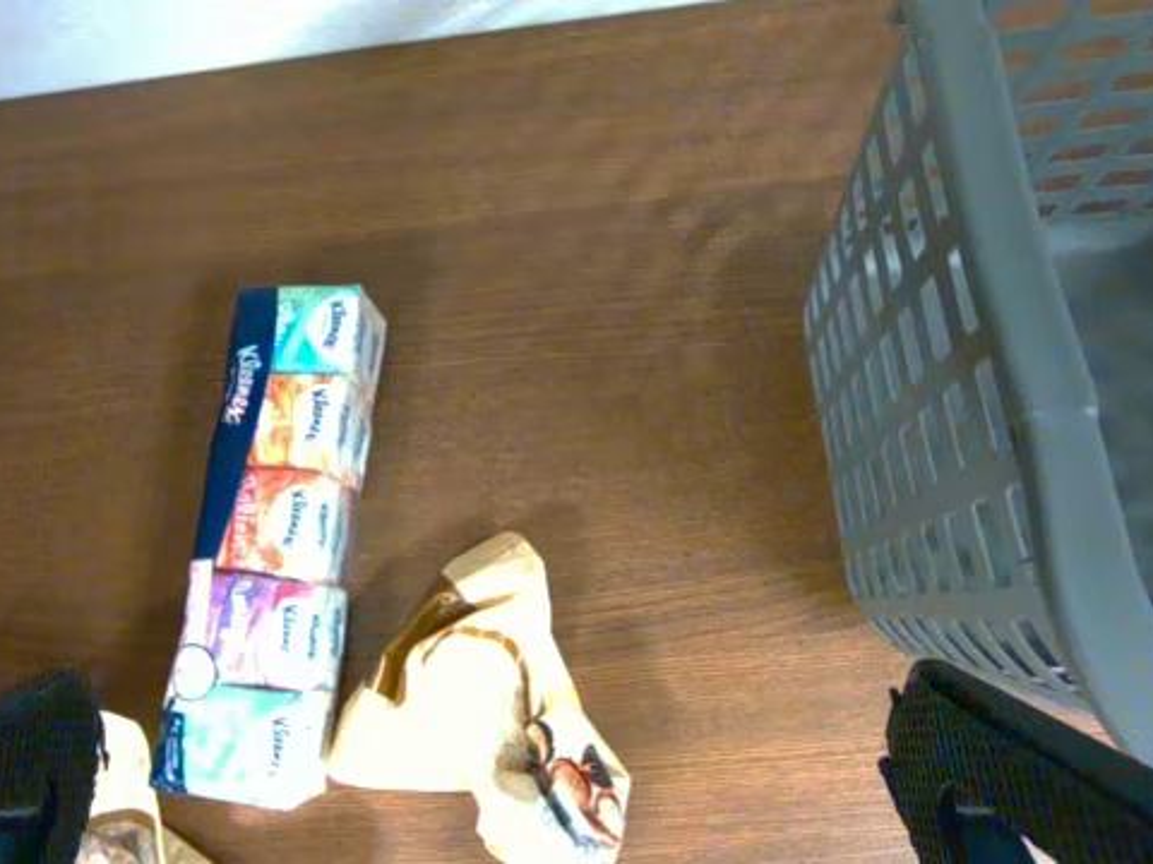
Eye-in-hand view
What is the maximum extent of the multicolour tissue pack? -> 265 mm
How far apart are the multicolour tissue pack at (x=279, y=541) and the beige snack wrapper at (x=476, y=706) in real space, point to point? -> 128 mm
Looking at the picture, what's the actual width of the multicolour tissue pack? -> 77 mm
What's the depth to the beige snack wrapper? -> 386 mm
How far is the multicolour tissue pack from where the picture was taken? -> 390 mm
